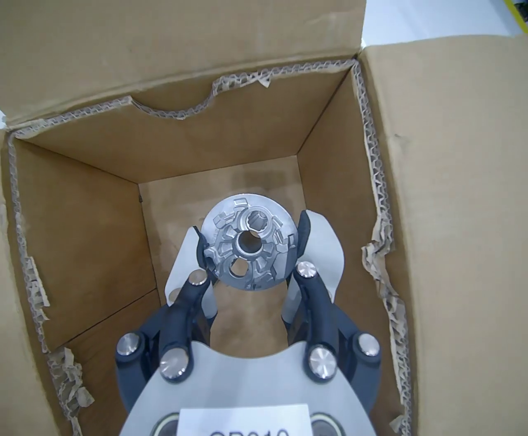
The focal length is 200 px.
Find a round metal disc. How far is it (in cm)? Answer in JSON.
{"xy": [268, 250], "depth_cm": 10.8}
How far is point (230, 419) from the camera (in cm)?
5.4
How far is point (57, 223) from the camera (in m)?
0.156
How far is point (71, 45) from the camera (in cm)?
9.7
